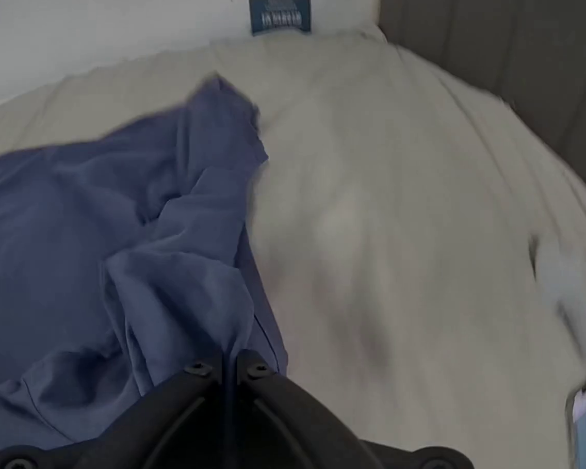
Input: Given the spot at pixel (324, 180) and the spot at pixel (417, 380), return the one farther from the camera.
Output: spot at pixel (324, 180)
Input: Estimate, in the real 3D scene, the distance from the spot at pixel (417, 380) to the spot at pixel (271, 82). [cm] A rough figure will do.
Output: 42
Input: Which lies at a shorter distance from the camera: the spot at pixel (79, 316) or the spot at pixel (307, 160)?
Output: spot at pixel (79, 316)
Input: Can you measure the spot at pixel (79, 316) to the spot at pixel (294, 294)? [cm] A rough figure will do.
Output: 16
